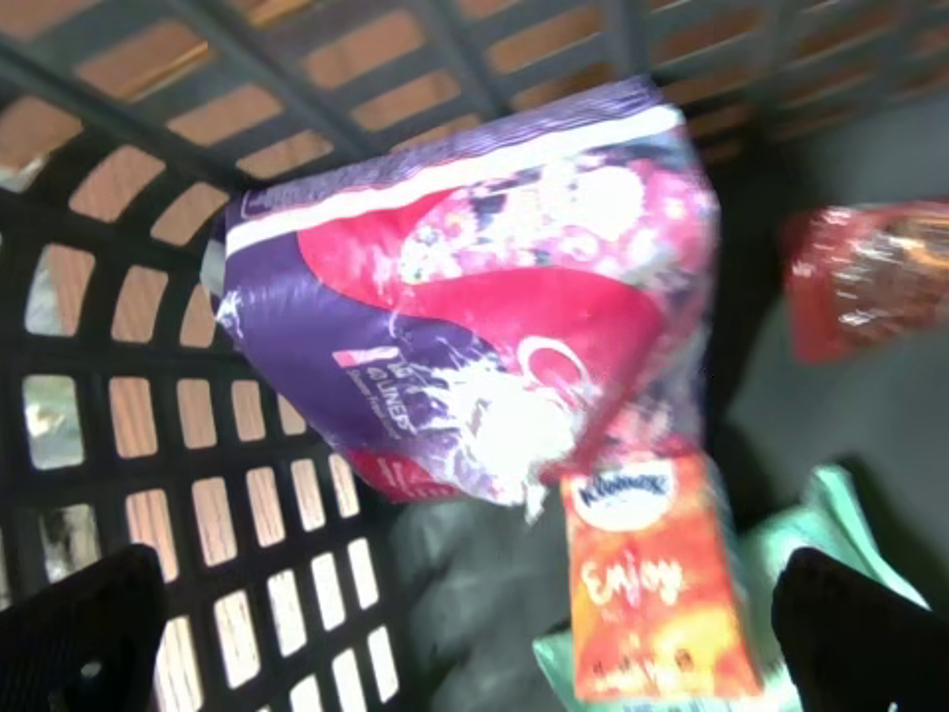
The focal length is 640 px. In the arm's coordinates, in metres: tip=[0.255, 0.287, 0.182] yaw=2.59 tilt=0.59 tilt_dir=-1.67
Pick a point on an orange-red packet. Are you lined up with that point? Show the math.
Orange-red packet: pixel (655, 622)
Going straight down, the gripper lands at: (569, 483)
Gap right in the picture: about 0.028 m
Gap up in the picture: about -0.037 m
Picture right, in the arm's axes = (cos(yaw), sin(yaw)) = (cos(2.59), sin(2.59)) = (-0.852, 0.524)
Picture up, in the arm's axes = (-sin(yaw), cos(yaw)) = (-0.524, -0.852)
Move = gap right * picture right + gap up * picture up = 0.028 * (-0.852, 0.524) + (-0.037) * (-0.524, -0.852) = (-0.004, 0.046) m
New position = tip + move = (0.255, 0.287) + (-0.004, 0.046) = (0.251, 0.333) m
Length of the move = sqrt((-0.004)^2 + 0.046^2) = 0.046 m
Lined up (within 0.02 m)? 0.046 >= 0.02, so no
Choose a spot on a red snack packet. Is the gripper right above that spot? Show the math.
Red snack packet: pixel (902, 267)
Going straight down, the gripper lands at: (569, 483)
Gap right in the picture: about 0.104 m
Gap up in the picture: about 0.071 m
Picture right, in the arm's axes = (cos(yaw), sin(yaw)) = (cos(2.59), sin(2.59)) = (-0.852, 0.524)
Picture up, in the arm's axes = (-sin(yaw), cos(yaw)) = (-0.524, -0.852)
Move = gap right * picture right + gap up * picture up = 0.104 * (-0.852, 0.524) + 0.071 * (-0.524, -0.852) = (-0.126, -0.006) m
New position = tip + move = (0.255, 0.287) + (-0.126, -0.006) = (0.129, 0.281) m
Length of the move = sqrt((-0.126)^2 + (-0.006)^2) = 0.126 m
Lined up (within 0.02 m)? 0.126 >= 0.02, so no
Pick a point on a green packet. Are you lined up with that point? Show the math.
Green packet: pixel (823, 525)
Going straight down, the gripper lands at: (569, 483)
Gap right in the picture: about 0.081 m
Gap up in the picture: about -0.012 m
Picture right, in the arm's axes = (cos(yaw), sin(yaw)) = (cos(2.59), sin(2.59)) = (-0.852, 0.524)
Picture up, in the arm's axes = (-sin(yaw), cos(yaw)) = (-0.524, -0.852)
Move = gap right * picture right + gap up * picture up = 0.081 * (-0.852, 0.524) + (-0.012) * (-0.524, -0.852) = (-0.063, 0.053) m
New position = tip + move = (0.255, 0.287) + (-0.063, 0.053) = (0.192, 0.340) m
Length of the move = sqrt((-0.063)^2 + 0.053^2) = 0.082 m
Lined up (within 0.02 m)? 0.082 >= 0.02, so no
